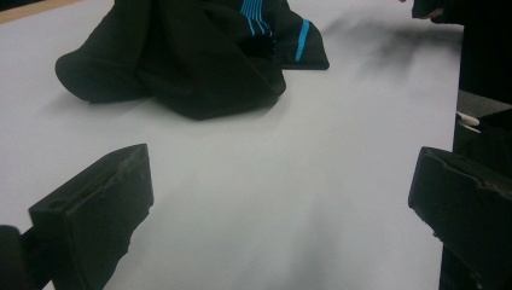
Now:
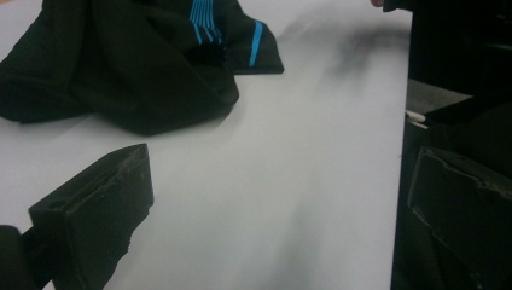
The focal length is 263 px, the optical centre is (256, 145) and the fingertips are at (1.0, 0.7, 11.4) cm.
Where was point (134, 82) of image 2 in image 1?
[192, 68]
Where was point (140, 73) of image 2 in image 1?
[198, 59]
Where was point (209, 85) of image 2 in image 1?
[260, 73]
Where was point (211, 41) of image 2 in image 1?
[264, 33]
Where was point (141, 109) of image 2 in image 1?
[196, 94]
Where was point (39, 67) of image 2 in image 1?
[111, 51]
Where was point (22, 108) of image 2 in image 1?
[92, 88]
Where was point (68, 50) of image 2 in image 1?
[136, 37]
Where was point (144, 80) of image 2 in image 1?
[200, 66]
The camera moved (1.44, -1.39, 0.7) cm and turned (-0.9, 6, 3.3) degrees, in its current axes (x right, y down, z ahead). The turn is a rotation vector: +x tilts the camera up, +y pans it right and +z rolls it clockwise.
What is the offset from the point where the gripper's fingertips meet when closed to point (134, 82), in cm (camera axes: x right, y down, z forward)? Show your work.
Same point in image 1: (192, 68)
Lens distortion: small
Without the rotation = (192, 68) rotated by (0.9, -6, -3.3) degrees = (157, 66)
Shift in x = 157 - 134 = 23 px
Pixels from centre = 157 - 256 = -99 px
Depth = (focal length * move right - pixels from centre * move ahead) / shift = (263 * 1.44 - (-99) * 0.7) / 23 = (378.72 - (-69.3)) / 23 = 448.02 / 23 = 19.5 cm
Right of the camera = (x - centre x) * depth / focal length = (134 - 256) * 19.5 / 263 = -9.0 cm
Down from the camera = (y - centre y) * depth / focal length = (82 - 145) * 19.5 / 263 = -4.7 cm
Offset = (right, down, depth) - fingertips = (-9.0, -4.7, 19.5) - (1.0, 0.7, 11.4) = (-10.0, -5.4, 8.1) cm
Between the fingers? no
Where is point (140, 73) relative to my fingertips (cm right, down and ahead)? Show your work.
Same point in image 1: (198, 59)
Lens distortion: small
Without the rotation = (198, 59) rotated by (0.9, -6, -3.3) degrees = (163, 56)
Shift in x = 163 - 140 = 23 px
Pixels from centre = 163 - 256 = -93 px
Depth = (focal length * move right - pixels from centre * move ahead) / shift = (263 * 1.44 - (-93) * 0.7) / 23 = (378.72 - (-65.1)) / 23 = 443.82 / 23 = 19.3 cm
Right of the camera = (x - centre x) * depth / focal length = (140 - 256) * 19.3 / 263 = -8.5 cm
Down from the camera = (y - centre y) * depth / focal length = (73 - 145) * 19.3 / 263 = -5.3 cm
Offset = (right, down, depth) - fingertips = (-8.5, -5.3, 19.3) - (1.0, 0.7, 11.4) = (-9.5, -6.0, 7.9) cm
Between the fingers? no
